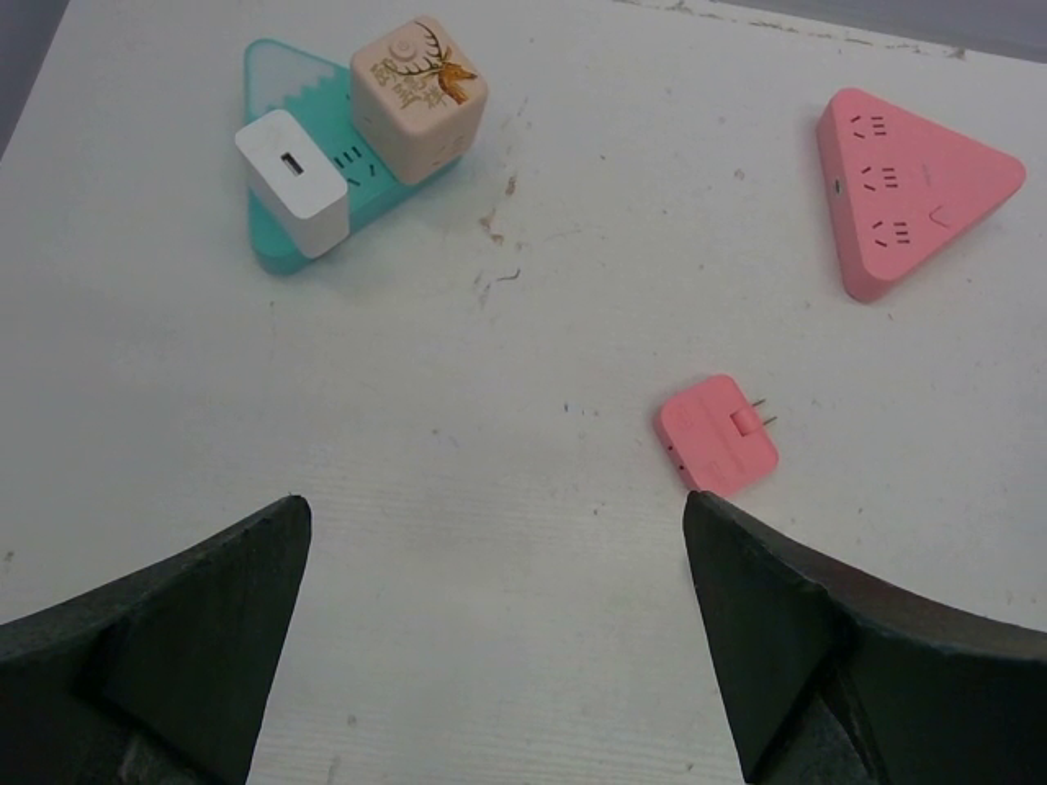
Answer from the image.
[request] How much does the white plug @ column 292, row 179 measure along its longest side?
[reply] 7.2 cm
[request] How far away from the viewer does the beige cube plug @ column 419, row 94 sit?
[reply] 32.6 cm
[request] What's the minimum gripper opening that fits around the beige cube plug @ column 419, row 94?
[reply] 7.0 cm
